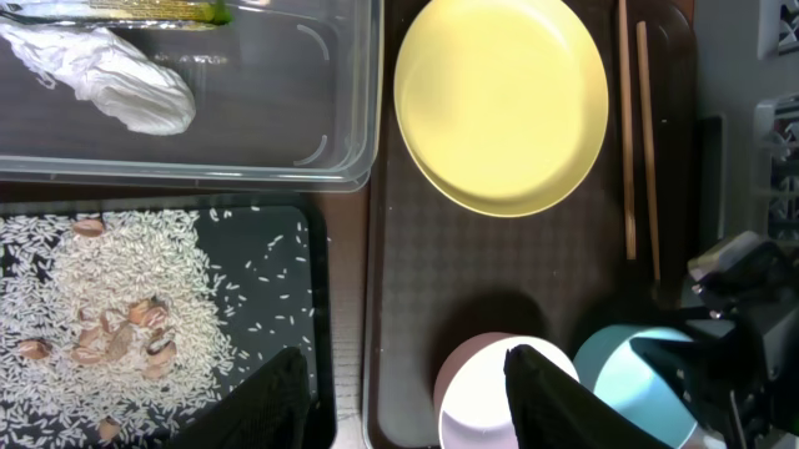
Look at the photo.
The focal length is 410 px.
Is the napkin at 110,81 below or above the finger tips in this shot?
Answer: above
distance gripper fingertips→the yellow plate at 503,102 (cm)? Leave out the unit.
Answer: 28.8
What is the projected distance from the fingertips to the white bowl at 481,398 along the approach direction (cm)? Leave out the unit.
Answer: 17.0
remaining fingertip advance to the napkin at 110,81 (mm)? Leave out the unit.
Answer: 181
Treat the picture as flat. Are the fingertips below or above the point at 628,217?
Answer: below
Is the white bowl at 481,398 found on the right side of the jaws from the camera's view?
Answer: yes
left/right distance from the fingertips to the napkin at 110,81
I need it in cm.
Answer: 17.3 left
